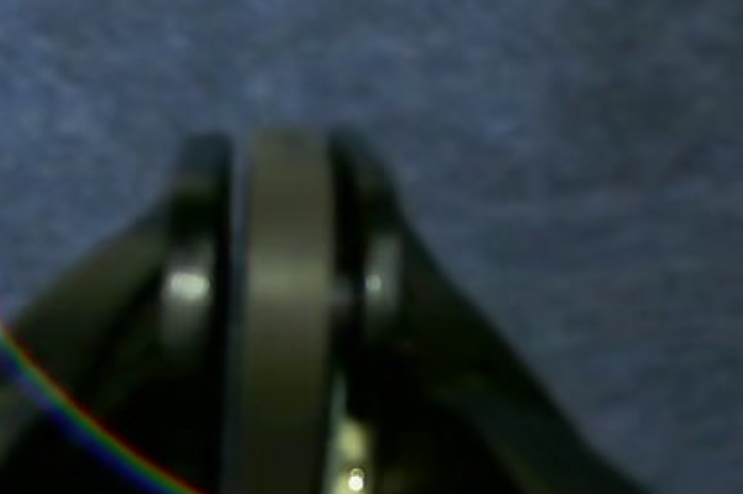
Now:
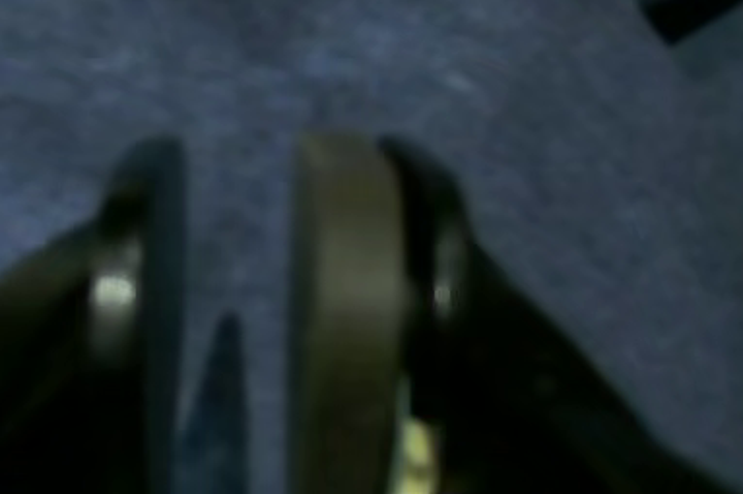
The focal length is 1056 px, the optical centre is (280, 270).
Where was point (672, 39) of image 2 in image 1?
out of view
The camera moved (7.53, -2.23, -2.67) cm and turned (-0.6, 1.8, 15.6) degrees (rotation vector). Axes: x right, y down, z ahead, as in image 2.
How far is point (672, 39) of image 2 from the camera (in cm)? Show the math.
Same point in image 1: out of view, so can't triangulate
Depth by eye ≈ 20.0 cm
